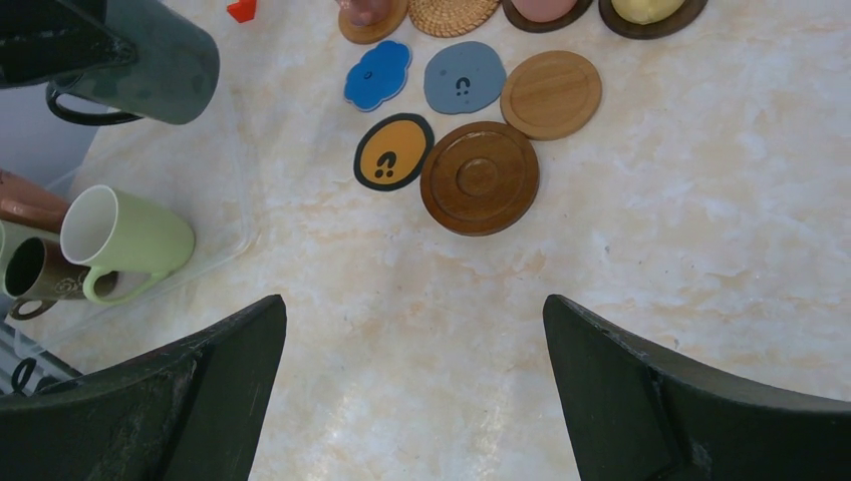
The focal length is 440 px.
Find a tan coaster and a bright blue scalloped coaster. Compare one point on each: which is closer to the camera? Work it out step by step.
Tan coaster: at (551, 97), depth ≈ 39.4 cm
Bright blue scalloped coaster: at (376, 77), depth ≈ 47.8 cm
Depths: 39.4 < 47.8
Closer to the camera: tan coaster
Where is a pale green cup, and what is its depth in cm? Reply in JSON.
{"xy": [125, 235], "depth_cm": 42.0}
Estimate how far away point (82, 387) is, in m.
0.07
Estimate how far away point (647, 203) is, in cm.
34.6
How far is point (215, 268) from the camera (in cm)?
48.9
